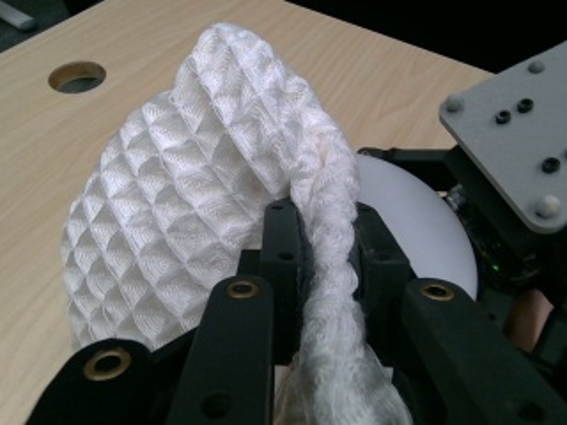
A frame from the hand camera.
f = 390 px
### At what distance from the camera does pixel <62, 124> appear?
I'd say 31.7 centimeters.

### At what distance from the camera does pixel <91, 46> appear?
I'd say 38.8 centimeters.

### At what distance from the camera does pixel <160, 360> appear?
I'd say 6.6 centimeters.

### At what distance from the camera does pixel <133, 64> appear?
I'd say 37.4 centimeters.

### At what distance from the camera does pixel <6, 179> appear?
I'd say 27.9 centimeters.

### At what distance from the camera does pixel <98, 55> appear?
I'd say 37.9 centimeters.

